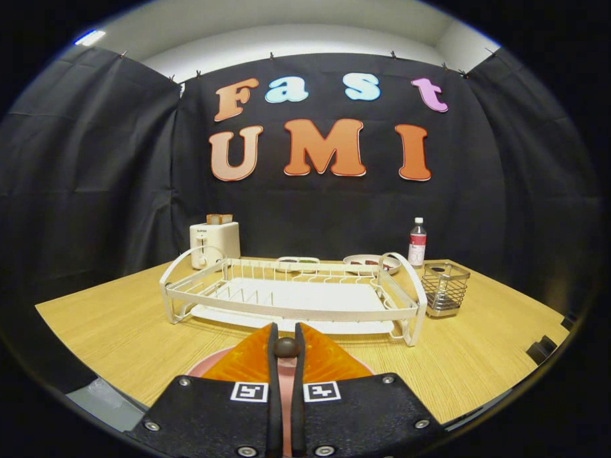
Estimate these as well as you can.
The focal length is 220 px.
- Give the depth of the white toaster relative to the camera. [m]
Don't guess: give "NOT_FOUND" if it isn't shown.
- 0.579 m
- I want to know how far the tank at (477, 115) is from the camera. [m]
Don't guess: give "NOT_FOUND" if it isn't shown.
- NOT_FOUND
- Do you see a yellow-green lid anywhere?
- No
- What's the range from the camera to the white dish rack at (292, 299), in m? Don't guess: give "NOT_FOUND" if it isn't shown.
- 0.413 m
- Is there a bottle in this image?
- Yes
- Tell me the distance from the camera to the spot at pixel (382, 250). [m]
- 0.853 m
